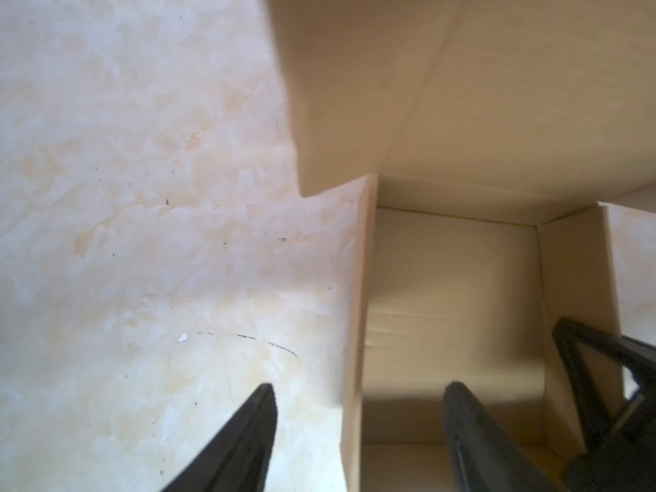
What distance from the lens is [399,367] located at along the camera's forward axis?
0.649ft

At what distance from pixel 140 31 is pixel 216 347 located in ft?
0.916

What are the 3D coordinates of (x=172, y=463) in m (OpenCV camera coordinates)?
(-0.107, 0.142, 0.209)

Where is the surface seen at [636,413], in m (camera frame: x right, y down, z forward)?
(0.136, 0.069, 0.107)

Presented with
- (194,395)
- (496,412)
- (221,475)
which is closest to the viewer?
(221,475)

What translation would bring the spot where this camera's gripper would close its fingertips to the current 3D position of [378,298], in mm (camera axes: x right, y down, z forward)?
(29, -13, 112)

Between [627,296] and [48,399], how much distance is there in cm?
43.7

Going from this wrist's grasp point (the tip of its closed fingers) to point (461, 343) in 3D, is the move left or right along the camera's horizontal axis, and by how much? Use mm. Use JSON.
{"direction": "right", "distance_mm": 89}

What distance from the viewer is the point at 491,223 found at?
0.205 metres

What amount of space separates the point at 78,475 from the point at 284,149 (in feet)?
0.866

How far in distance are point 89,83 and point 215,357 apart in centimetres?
25.5

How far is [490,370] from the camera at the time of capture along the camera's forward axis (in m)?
0.190

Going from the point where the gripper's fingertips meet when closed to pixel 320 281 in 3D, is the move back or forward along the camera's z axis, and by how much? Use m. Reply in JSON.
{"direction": "forward", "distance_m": 0.124}

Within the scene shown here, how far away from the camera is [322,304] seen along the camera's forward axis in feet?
0.705

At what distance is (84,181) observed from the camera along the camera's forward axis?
256 millimetres

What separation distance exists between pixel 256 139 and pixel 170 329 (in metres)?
0.156

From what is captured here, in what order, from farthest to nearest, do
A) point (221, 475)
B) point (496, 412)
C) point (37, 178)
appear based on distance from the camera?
point (37, 178) > point (496, 412) > point (221, 475)

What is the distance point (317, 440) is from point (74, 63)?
368 millimetres

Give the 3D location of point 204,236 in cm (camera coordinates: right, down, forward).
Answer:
(-9.7, -0.7, 23.6)

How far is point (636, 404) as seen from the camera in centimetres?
10.9

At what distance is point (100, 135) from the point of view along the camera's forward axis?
263 mm

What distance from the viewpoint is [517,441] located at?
7.16 inches

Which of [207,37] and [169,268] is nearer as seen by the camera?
[169,268]

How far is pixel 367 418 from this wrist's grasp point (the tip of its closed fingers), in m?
0.121

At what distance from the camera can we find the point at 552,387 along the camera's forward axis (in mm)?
179

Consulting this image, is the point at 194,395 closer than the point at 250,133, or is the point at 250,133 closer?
the point at 194,395
